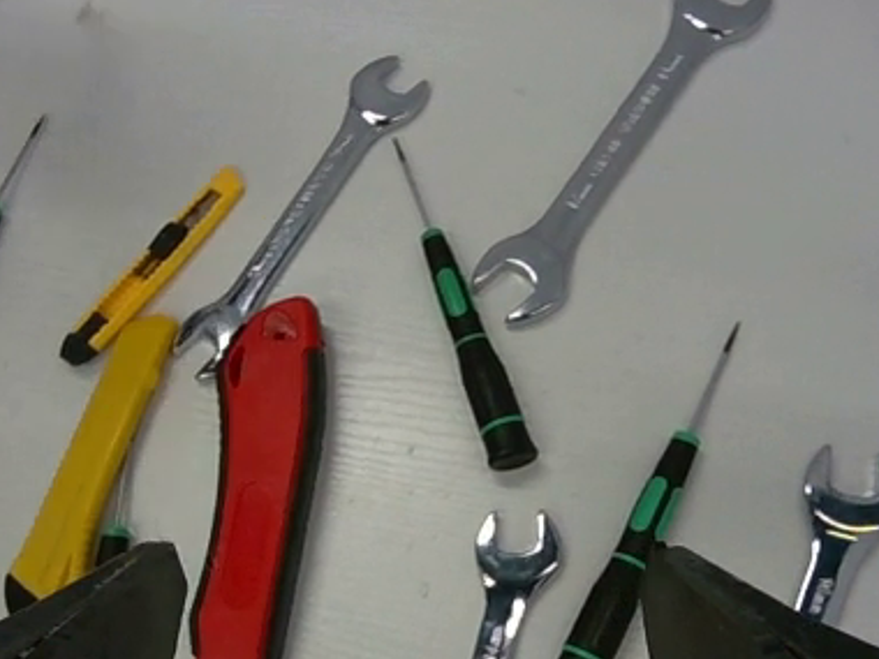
fingers to the small silver wrench at (375,107) how far
Reply in plain English. -> Distance from the fingertips to the small silver wrench at (375,107): 0.272 m.
The red knife at (271,371) sits on which side of the fingers, left or right? Tell me briefly. -> The red knife at (271,371) lies to the gripper's left.
What's the z-distance of the red knife at (271,371) from the camera? Answer in a sentence. -> Seen from the camera, the red knife at (271,371) lies at a depth of 0.322 m.
